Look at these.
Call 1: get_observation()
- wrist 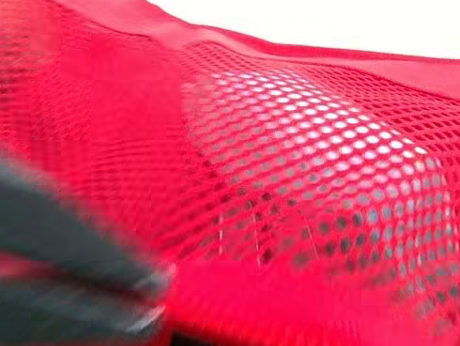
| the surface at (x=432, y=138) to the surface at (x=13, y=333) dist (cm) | 12.4 |
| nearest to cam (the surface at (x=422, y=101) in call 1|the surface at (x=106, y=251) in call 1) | surface at (x=106, y=251) in call 1 |
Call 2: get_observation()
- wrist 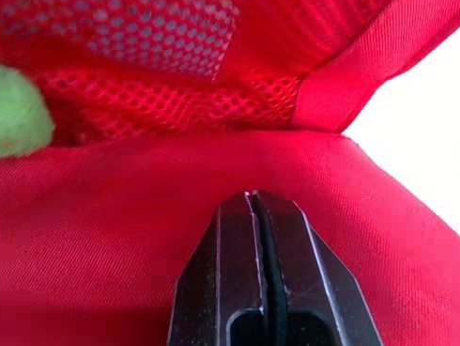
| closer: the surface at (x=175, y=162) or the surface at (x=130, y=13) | surface at (x=130, y=13) |
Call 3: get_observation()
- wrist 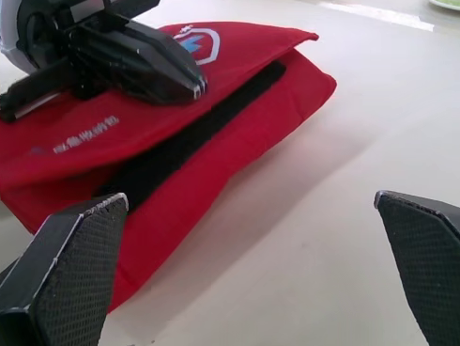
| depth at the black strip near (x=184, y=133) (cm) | 17.7 |
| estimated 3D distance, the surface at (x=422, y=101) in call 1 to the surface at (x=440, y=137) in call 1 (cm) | 2.1 |
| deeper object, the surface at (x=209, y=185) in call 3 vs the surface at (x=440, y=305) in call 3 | surface at (x=209, y=185) in call 3 |
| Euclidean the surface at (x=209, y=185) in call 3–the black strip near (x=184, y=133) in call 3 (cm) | 2.8 |
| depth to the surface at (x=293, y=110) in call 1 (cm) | 11.0 |
